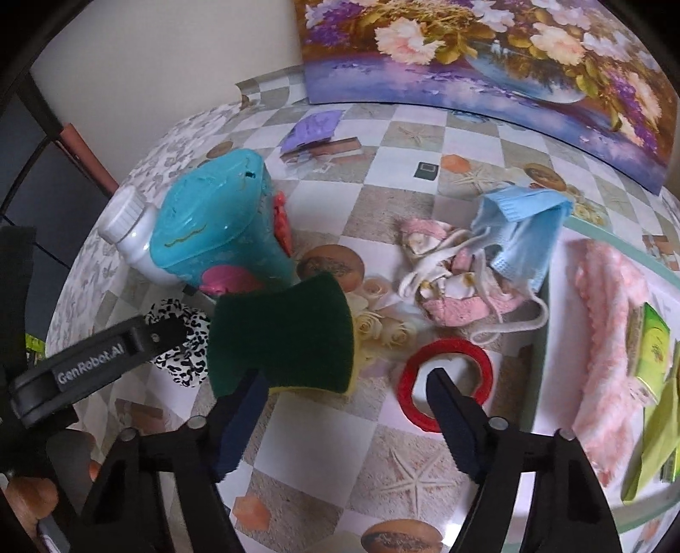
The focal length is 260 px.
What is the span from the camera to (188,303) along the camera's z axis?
0.209 m

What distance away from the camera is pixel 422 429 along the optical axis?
0.128m

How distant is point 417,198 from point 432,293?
0.099 meters

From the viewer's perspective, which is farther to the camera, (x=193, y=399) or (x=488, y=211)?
(x=193, y=399)

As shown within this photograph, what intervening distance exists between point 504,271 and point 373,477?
0.461ft

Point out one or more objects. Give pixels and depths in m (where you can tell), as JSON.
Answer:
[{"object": "red tape ring", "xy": [484, 369]}, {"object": "green-and-yellow scouring sponge", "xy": [284, 336], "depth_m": 0.148}]

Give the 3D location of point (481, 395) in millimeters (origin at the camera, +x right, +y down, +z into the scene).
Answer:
(76, 53, 124)

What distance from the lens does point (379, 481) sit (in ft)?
0.421

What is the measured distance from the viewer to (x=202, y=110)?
17.98 inches

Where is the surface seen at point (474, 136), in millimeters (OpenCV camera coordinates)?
(146, -185, 227)

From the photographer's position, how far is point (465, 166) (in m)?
0.210

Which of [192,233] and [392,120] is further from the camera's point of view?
[392,120]

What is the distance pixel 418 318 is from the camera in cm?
16.5

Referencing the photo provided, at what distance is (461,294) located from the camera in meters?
0.138

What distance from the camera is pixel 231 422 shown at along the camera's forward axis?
7.2 cm

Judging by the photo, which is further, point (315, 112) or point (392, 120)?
point (315, 112)

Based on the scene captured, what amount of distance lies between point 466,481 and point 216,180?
0.235 meters

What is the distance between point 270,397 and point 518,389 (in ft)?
0.533
